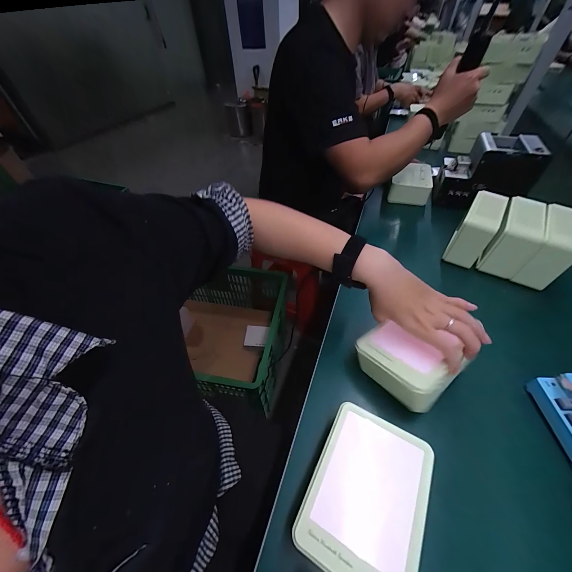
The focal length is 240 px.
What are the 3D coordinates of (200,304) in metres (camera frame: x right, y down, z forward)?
(-0.418, 0.090, 1.184)

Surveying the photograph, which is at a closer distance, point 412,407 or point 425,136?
point 412,407

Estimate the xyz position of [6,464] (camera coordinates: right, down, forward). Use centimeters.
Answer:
(-12.5, 8.0, 10.9)

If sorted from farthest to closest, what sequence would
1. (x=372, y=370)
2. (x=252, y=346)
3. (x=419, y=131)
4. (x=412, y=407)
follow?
(x=252, y=346), (x=419, y=131), (x=372, y=370), (x=412, y=407)

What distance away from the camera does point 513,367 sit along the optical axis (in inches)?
14.47

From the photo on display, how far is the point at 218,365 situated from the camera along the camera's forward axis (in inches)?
38.99

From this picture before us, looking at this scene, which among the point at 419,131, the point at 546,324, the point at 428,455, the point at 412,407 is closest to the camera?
the point at 428,455

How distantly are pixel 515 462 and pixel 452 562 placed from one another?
137 mm

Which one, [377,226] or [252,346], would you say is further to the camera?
[252,346]

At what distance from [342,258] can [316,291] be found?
788mm

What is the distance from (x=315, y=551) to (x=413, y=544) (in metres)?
0.087

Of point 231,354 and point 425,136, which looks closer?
point 425,136

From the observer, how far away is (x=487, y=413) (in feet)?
1.099

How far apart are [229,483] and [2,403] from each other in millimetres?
379

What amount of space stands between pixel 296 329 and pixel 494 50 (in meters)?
1.159

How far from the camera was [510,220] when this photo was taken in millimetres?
437

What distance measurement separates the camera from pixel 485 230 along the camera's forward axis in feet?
1.441

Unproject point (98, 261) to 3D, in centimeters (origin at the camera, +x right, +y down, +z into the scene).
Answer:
(-16.7, -2.2, 21.7)

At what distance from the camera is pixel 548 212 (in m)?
0.453

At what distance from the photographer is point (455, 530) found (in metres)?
0.273

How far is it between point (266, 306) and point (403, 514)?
930mm

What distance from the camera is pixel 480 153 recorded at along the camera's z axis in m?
0.588

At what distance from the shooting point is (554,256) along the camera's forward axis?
407 mm
